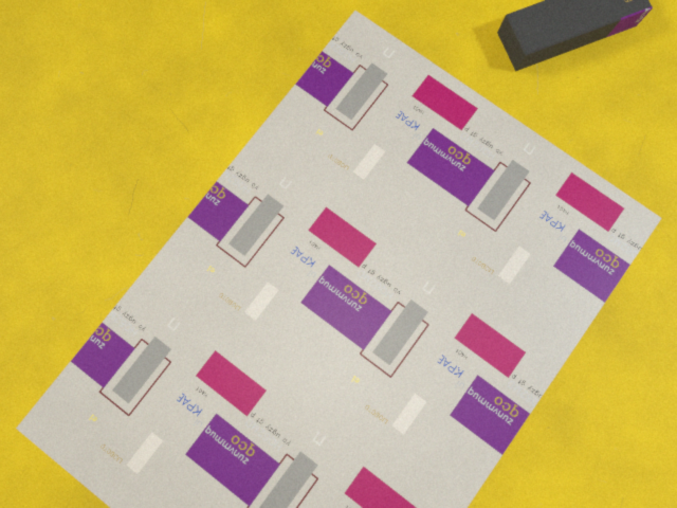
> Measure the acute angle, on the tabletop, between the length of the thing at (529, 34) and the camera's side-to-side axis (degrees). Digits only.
21
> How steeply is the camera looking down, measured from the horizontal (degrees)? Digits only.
80
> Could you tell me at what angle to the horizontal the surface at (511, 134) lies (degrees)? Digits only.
0
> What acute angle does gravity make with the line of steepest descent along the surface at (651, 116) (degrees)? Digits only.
90
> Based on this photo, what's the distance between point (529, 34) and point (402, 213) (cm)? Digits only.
12.0
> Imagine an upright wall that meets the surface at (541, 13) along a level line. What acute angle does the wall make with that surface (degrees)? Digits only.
90
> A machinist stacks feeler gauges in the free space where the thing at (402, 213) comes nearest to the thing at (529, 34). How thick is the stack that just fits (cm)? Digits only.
2.4
